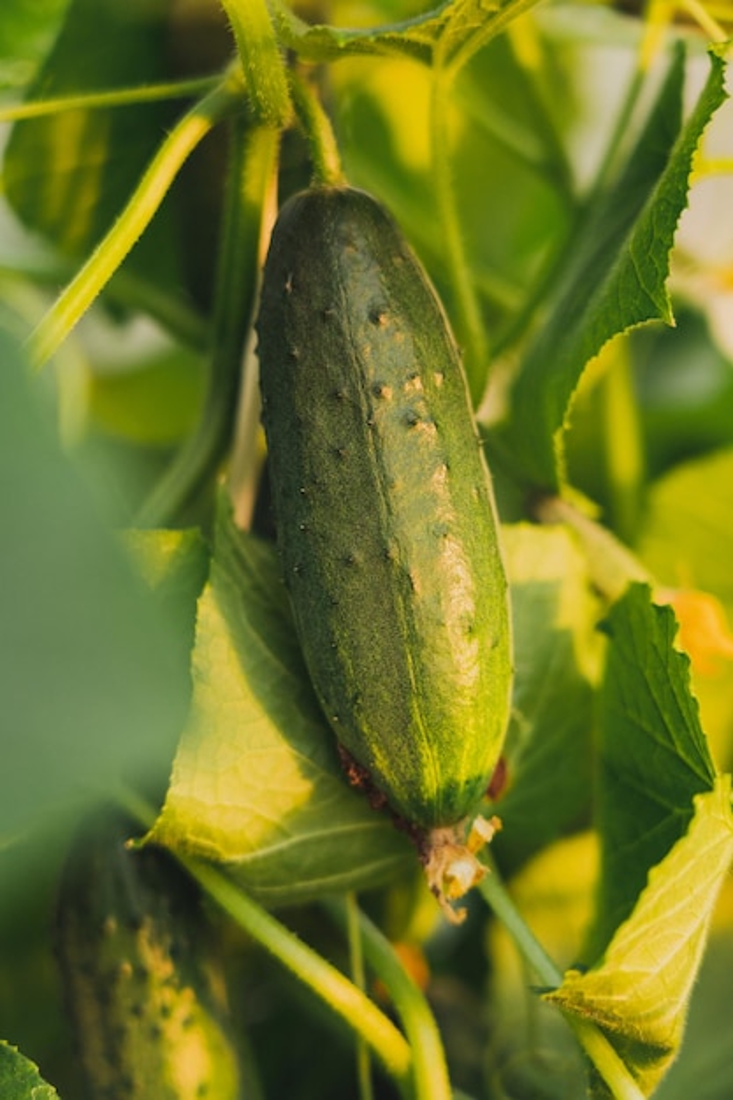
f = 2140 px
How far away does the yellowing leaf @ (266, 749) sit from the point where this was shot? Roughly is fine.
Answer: about 378 millimetres
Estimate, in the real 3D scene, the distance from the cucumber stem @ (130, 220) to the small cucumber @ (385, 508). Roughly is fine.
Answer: about 71 millimetres
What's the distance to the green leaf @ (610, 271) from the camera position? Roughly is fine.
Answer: about 397 millimetres
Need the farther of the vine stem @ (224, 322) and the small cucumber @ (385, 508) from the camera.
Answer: the vine stem
